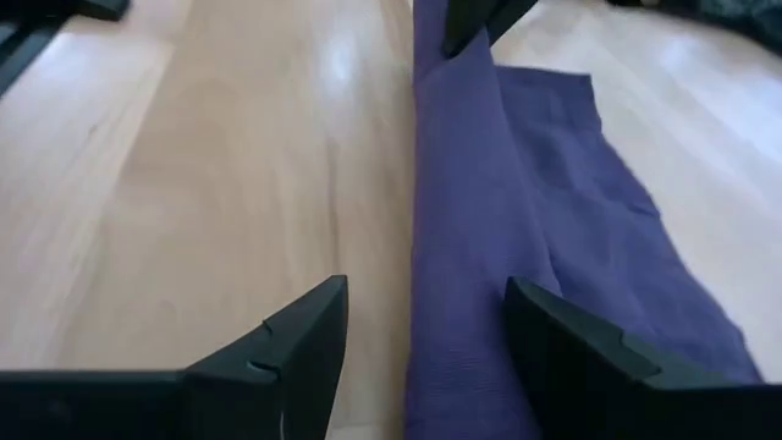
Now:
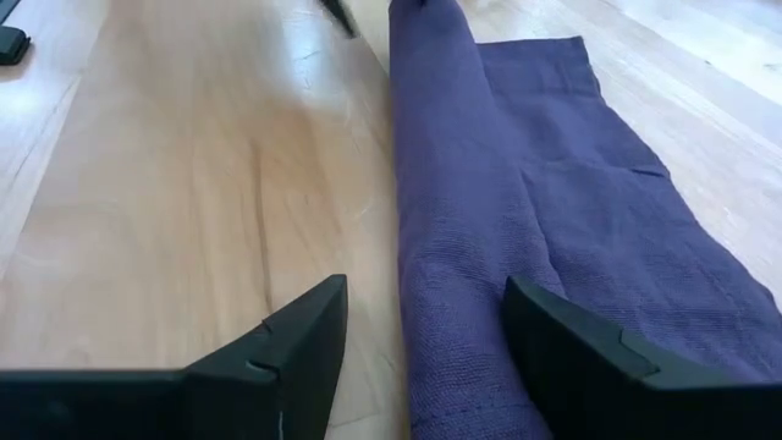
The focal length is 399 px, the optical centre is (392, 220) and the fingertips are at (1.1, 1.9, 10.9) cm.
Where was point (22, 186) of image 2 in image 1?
[120, 137]
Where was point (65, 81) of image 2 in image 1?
[159, 47]
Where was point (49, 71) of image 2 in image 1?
[146, 34]
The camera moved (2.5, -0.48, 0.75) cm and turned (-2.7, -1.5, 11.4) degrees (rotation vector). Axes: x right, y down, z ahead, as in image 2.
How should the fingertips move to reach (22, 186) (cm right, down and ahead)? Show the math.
Same point in image 1: (120, 137)
Lens distortion: small
Without the rotation = (120, 137) rotated by (2.7, 1.5, -11.4) degrees = (120, 173)
Disparity in x = 120 - 22 = 98 px
Pixels from centre = 120 - 392 = -272 px
Depth = (focal length * move right - pixels from centre * move ahead) / disparity = (399 * 2.5 - (-272) * 0.75) / 98 = (997.5 - (-204)) / 98 = 1201.5 / 98 = 12.3 cm
Right of the camera = (x - centre x) * depth / focal length = (22 - 392) * 12.3 / 399 = -11.4 cm
Down from the camera = (y - centre y) * depth / focal length = (186 - 220) * 12.3 / 399 = -1.0 cm
Offset = (right, down, depth) - fingertips = (-11.4, -1.0, 12.3) - (1.1, 1.9, 10.9) = (-12.5, -2.9, 1.4) cm
Between the fingers? no
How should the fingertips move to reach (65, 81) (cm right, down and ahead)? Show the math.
Same point in image 1: (159, 47)
Lens distortion: small
Without the rotation = (159, 47) rotated by (2.7, 1.5, -11.4) degrees = (137, 76)
Disparity in x = 137 - 65 = 72 px
Pixels from centre = 137 - 392 = -255 px
Depth = (focal length * move right - pixels from centre * move ahead) / disparity = (399 * 2.5 - (-255) * 0.75) / 72 = (997.5 - (-191.25)) / 72 = 1188.75 / 72 = 16.5 cm
Right of the camera ~ -13.7 cm
Down from the camera ~ -5.9 cm
Offset = (right, down, depth) - fingertips = (-13.7, -5.9, 16.5) - (1.1, 1.9, 10.9) = (-14.8, -7.8, 5.6) cm
Between the fingers? no
